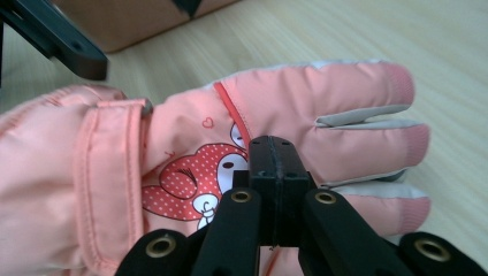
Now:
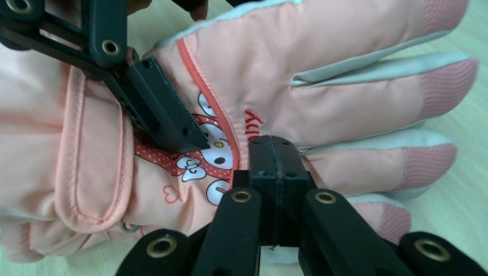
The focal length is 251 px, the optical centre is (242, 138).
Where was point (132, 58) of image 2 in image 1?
moved
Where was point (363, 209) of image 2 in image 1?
hidden
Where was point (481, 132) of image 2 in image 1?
[454, 184]
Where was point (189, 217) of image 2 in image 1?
hidden
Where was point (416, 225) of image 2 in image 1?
hidden
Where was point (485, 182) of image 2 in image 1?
[460, 229]
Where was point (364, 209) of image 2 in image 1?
hidden
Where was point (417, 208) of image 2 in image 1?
hidden
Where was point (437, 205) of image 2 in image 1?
hidden
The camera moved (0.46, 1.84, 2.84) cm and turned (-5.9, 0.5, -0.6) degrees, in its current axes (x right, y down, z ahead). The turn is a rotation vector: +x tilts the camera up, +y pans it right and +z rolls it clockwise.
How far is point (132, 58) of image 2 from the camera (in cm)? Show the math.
Match in image 1: it moved, so can't triangulate
Depth by eye ≈ 10.1 cm
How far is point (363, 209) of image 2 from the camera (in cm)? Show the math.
Match in image 1: hidden, so can't triangulate
Depth by eye ≈ 10.2 cm
